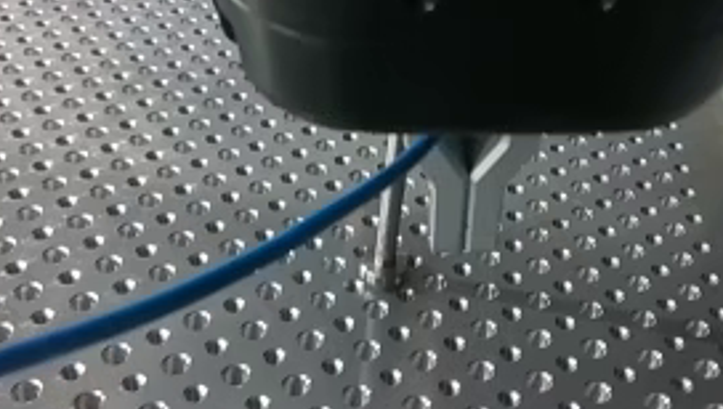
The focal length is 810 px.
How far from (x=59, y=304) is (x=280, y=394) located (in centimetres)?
8.6

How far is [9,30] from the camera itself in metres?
0.443

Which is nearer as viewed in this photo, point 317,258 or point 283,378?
point 283,378

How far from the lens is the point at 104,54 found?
428 mm

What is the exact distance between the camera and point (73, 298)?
290mm

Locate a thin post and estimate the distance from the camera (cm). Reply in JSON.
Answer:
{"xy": [392, 229], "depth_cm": 29.4}

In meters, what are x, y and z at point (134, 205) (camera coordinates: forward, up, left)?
(0.332, 0.000, 0.091)

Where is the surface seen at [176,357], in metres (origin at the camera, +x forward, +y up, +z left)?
(0.273, -0.051, 0.061)

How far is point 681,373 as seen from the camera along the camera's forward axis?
0.281m

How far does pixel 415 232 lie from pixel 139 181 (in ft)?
0.389

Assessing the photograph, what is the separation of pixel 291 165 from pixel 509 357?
13.4cm

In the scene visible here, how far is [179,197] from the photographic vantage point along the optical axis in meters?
0.338

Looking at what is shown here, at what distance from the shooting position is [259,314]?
11.36 inches

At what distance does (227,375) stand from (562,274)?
13.6 cm

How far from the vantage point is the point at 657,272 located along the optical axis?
1.074ft

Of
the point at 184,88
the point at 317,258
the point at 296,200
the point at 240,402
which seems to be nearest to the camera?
the point at 240,402

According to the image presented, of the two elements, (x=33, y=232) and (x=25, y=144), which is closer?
(x=33, y=232)

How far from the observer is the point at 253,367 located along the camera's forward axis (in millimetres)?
270
